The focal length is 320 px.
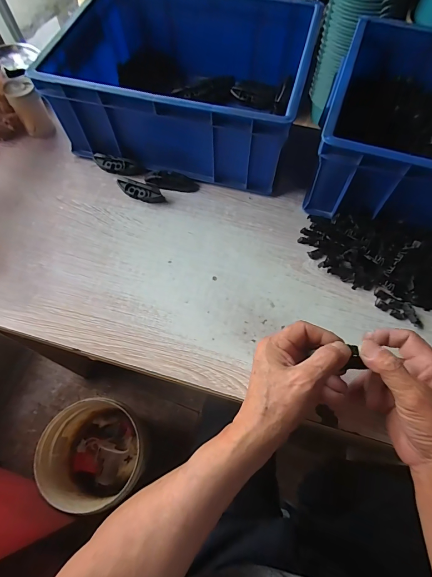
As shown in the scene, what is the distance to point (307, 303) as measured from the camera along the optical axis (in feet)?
1.325

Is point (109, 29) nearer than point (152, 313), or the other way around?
point (152, 313)

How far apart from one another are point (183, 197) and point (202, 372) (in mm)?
263

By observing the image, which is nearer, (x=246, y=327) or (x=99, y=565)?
(x=99, y=565)

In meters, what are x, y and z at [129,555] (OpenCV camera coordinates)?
(-0.076, 0.234, 0.272)

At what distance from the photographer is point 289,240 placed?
0.448 metres

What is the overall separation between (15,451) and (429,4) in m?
1.970

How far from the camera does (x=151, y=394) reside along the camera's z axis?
3.414 ft

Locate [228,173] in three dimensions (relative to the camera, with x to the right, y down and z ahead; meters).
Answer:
(0.019, -0.166, 0.470)

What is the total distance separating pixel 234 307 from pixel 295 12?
1.472 feet

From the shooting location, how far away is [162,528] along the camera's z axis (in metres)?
0.276

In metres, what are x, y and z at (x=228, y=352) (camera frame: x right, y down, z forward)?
(0.015, 0.077, 0.379)

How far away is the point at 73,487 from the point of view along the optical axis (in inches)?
34.03

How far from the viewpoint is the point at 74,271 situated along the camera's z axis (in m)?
0.429

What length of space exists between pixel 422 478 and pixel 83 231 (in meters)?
0.483

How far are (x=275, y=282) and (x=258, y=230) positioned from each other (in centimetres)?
8.3

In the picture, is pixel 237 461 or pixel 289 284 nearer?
pixel 237 461

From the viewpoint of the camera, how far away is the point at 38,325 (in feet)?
1.298

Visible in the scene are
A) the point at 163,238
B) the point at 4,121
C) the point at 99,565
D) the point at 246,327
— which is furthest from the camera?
the point at 4,121

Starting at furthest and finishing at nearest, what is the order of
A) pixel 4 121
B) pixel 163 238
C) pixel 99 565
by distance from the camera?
1. pixel 4 121
2. pixel 163 238
3. pixel 99 565

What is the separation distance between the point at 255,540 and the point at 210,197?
1.557 feet

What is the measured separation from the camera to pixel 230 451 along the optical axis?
27.5 cm

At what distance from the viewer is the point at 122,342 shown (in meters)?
0.385
